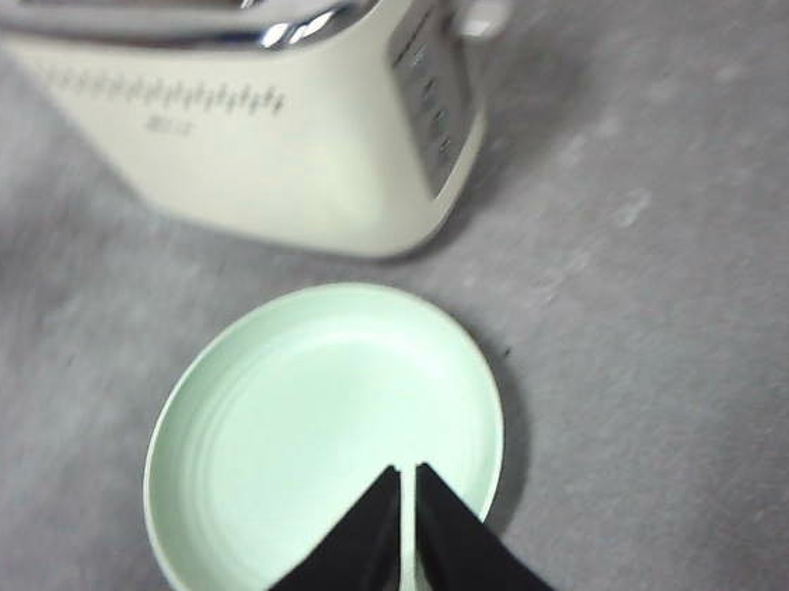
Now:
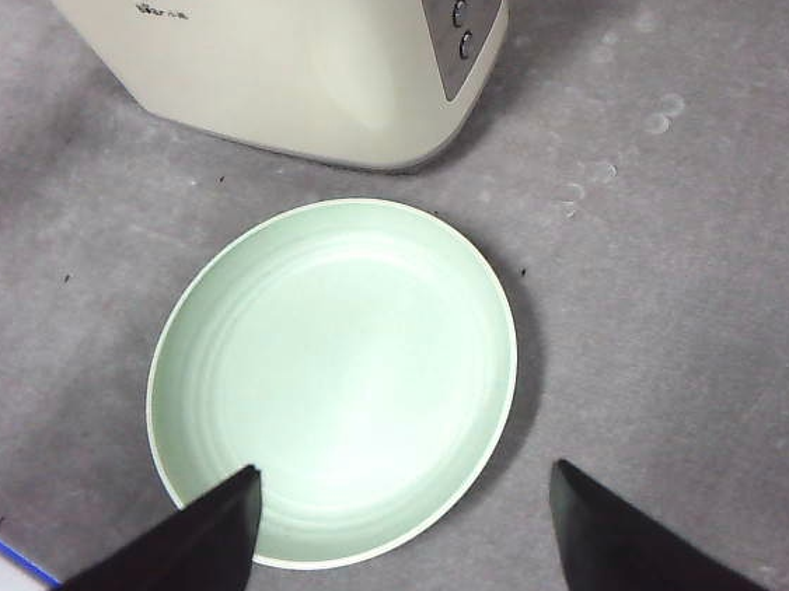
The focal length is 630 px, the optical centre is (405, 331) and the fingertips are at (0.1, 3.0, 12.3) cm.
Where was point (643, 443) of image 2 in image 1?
[627, 517]
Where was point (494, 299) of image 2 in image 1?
[480, 377]
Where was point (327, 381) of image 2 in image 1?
[319, 458]
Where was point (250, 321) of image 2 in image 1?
[246, 401]
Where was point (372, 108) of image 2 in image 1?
[362, 206]
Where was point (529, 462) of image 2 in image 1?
[518, 537]
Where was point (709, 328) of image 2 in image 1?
[684, 404]
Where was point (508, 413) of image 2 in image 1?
[495, 488]
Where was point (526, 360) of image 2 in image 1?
[512, 436]
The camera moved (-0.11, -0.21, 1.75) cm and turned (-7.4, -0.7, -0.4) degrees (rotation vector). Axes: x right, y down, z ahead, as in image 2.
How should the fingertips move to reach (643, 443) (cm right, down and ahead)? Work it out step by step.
Same point in image 1: (627, 517)
Lens distortion: small
With the camera's turn undone = (627, 517) rotated by (7.4, 0.7, 0.4) degrees = (628, 433)
Parallax in x = 628 - 643 = -15 px
Pixels from centre = 628 - 405 = 223 px
Depth = (focal length × move right - pixels from centre × move ahead) / parallax = (630 × (-0.11) - 223 × 1.75) / (-15) = (-69.3 - 390.25) / (-15) = -459.55 / (-15) = 30.6 cm
Right of the camera = (x - centre x) × depth / focal length = (643 - 405) × 30.6 / 630 = 11.6 cm
Down from the camera = (y - centre y) × depth / focal length = (443 - 331) × 30.6 / 630 = 5.4 cm
From the fingertips = (right, down, depth) - fingertips = (11.6, 5.4, 30.6) - (0.1, 3.0, 12.3) = (11.5, 2.4, 18.3) cm
Would closing now pinch that exact spot? no
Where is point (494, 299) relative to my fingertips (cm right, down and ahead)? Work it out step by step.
Same point in image 1: (480, 377)
Lens distortion: small
With the camera's turn undone = (480, 377) rotated by (7.4, 0.7, 0.4) degrees = (488, 296)
Parallax in x = 488 - 494 = -6 px, too small to triangulate
Depth by eye ≈ 32.0 cm
Right of the camera = (x - centre x) × depth / focal length = (494 - 405) × 32.0 / 630 = 4.5 cm
Down from the camera = (y - centre y) × depth / focal length = (299 - 331) × 32.0 / 630 = -1.6 cm
From the fingertips = (right, down, depth) - fingertips = (4.5, -1.6, 32.0) - (0.1, 3.0, 12.3) = (4.4, -4.6, 19.7) cm
Would closing now pinch that exact spot? no
